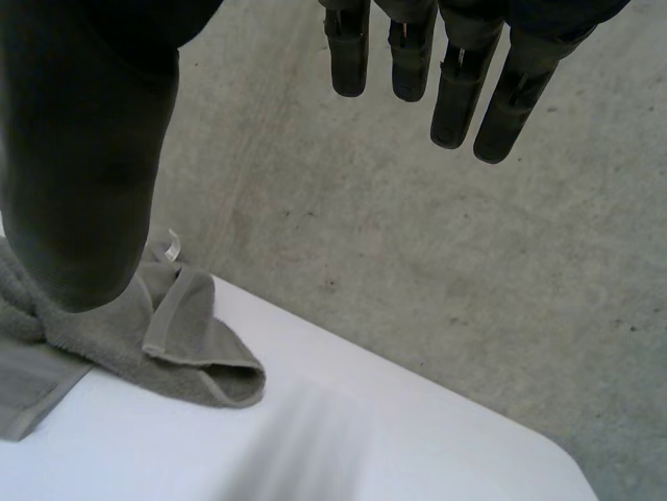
please estimate depth for the towel near (x=157, y=334)
Use mm. No need to be exact.
about 395 mm
please estimate depth for the point at (x=586, y=102)
Use mm. No need to be exact.
about 561 mm
please estimate depth for the point at (x=631, y=245)
Use mm. No need to be exact.
about 576 mm
please estimate depth for the point at (x=476, y=220)
Use mm. No need to be exact.
about 617 mm
please estimate depth for the point at (x=557, y=149)
Use mm. No need to be exact.
about 579 mm
